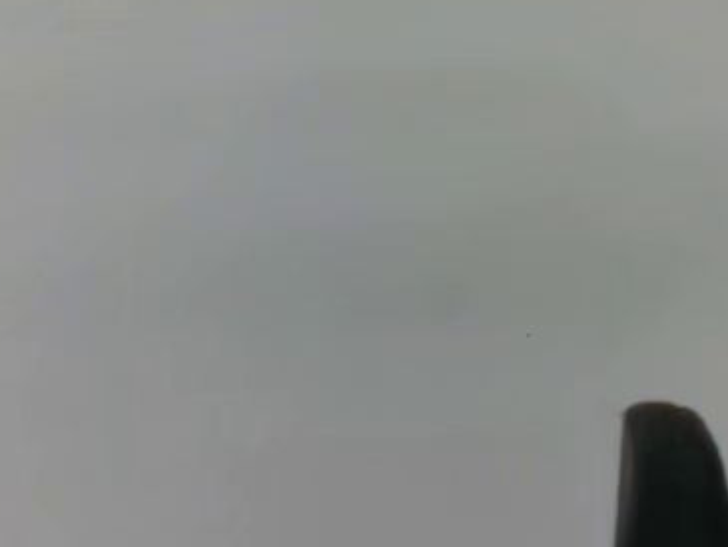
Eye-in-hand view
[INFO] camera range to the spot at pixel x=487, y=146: 0.511 m
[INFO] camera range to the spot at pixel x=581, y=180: 0.501 m
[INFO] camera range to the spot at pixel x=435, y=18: 0.539 m
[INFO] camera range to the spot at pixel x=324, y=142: 0.519 m
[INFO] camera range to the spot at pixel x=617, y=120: 0.510 m
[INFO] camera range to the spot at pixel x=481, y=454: 0.462 m
